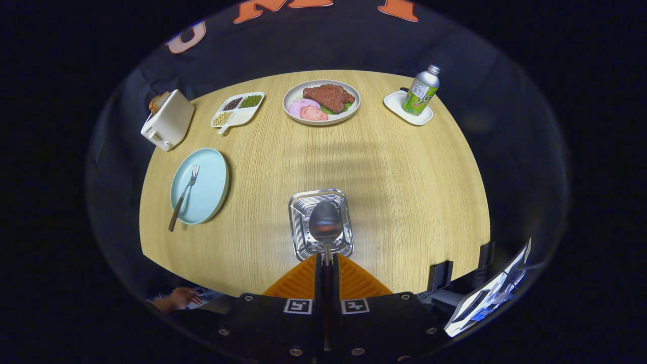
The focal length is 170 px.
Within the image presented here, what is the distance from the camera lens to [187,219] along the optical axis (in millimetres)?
288

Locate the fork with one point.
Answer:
(177, 207)

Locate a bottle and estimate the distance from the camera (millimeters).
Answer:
(420, 91), 284 millimeters

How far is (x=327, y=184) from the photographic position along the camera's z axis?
329mm

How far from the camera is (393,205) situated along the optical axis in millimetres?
316

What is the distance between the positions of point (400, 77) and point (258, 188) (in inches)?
26.40

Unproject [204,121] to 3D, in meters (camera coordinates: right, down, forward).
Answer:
(-0.421, -0.264, 0.408)

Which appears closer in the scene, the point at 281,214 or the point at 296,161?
the point at 281,214

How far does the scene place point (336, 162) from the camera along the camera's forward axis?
341mm

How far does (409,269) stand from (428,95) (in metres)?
0.459

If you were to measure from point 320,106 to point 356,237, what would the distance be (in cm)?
36.0

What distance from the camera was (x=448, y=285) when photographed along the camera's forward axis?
231 mm

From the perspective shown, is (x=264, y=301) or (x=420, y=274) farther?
(x=420, y=274)

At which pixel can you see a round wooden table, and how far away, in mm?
(404, 192), 323 mm

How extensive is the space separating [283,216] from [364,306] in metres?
0.270

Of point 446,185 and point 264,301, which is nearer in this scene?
point 264,301

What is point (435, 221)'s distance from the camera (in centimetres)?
30.4

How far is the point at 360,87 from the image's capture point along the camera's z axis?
422 mm

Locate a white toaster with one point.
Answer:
[168, 126]

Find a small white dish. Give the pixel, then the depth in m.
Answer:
(399, 107), 0.386 m

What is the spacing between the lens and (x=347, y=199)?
0.320 meters

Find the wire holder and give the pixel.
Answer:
[301,230]

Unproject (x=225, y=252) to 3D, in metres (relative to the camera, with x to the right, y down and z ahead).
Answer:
(-0.225, 0.160, 0.288)
